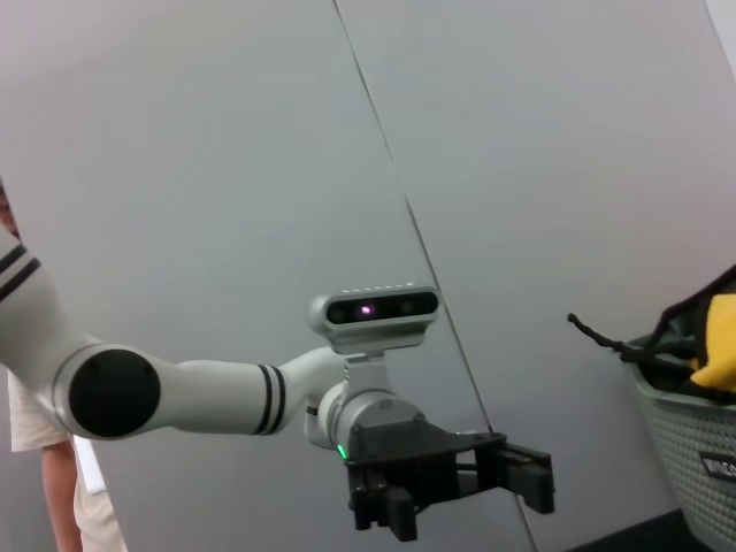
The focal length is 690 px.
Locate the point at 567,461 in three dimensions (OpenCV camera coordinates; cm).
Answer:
(20.5, 19.7, 75.1)

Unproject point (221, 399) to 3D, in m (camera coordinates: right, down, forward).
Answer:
(-0.112, 0.088, 0.506)

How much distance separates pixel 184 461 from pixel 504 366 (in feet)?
1.143

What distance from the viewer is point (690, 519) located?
627 millimetres

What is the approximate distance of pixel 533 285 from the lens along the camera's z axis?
2.496 feet

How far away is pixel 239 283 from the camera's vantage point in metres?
0.731

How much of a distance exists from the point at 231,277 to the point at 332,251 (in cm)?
11.0

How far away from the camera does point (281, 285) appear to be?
0.735 metres

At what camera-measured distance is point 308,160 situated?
740 millimetres

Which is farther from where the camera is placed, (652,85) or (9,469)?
(9,469)

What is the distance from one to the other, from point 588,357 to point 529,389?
7.4 cm

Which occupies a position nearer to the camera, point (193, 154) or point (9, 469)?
point (193, 154)

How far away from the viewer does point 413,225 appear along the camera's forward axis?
0.752m

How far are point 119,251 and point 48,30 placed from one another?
0.236 meters

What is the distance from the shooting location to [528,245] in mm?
763

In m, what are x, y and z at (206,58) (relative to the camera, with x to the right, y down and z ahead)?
(-0.176, -0.229, 0.730)

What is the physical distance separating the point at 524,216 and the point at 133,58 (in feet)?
1.457

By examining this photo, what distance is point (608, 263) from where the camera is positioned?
769mm

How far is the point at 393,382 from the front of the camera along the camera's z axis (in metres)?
0.743

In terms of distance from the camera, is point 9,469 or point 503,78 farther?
point 9,469

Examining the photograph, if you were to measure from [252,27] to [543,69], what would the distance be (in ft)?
1.039
